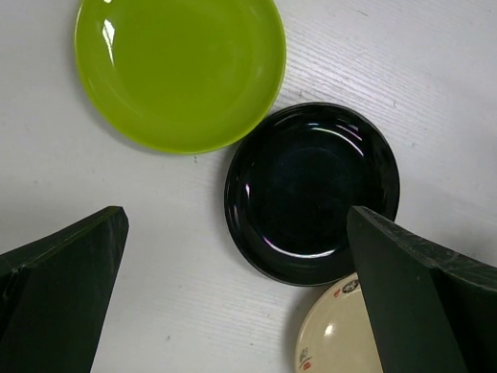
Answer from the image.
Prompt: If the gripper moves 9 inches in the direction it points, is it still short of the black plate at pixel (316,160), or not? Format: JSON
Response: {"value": false}

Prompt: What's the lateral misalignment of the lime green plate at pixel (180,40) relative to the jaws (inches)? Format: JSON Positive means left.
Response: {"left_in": 1.8}

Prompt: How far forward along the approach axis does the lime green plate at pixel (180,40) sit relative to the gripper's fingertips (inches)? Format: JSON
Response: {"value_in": 6.6}

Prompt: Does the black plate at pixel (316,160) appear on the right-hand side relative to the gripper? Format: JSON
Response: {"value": true}

